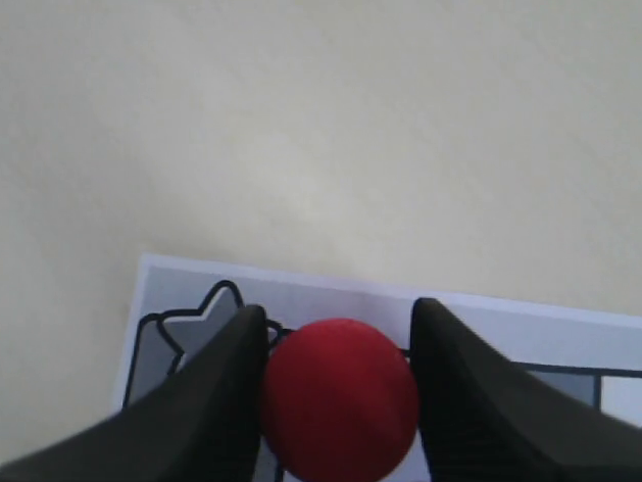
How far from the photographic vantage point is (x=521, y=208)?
6.67 inches

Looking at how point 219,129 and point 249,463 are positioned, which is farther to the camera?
point 219,129

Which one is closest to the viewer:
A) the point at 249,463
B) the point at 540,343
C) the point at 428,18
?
the point at 249,463

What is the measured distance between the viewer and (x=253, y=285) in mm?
167

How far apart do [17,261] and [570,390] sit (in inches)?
7.20

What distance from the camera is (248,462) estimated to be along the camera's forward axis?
0.10m

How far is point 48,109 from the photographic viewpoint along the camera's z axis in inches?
7.04

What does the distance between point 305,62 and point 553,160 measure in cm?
9.3

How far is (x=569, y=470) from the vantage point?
0.05 meters

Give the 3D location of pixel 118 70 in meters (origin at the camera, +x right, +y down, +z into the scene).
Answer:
(-0.073, -0.062, 0.181)

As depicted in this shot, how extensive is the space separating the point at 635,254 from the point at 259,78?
0.14 meters

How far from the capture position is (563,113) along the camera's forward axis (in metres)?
0.17

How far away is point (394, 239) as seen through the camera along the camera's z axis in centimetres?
16.9

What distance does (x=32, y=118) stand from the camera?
0.18 metres

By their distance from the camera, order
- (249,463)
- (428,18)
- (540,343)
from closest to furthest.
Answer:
1. (249,463)
2. (540,343)
3. (428,18)

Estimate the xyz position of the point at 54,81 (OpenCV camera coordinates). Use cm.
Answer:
(-9.6, -5.8, 18.1)

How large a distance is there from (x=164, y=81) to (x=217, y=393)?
136 millimetres

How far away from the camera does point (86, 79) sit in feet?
0.59

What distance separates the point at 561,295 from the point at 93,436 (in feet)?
0.48

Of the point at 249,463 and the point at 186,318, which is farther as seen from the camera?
the point at 186,318

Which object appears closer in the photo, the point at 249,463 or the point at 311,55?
the point at 249,463

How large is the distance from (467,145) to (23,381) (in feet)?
0.54

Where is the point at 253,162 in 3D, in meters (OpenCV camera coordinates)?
(-0.024, -0.027, 0.174)
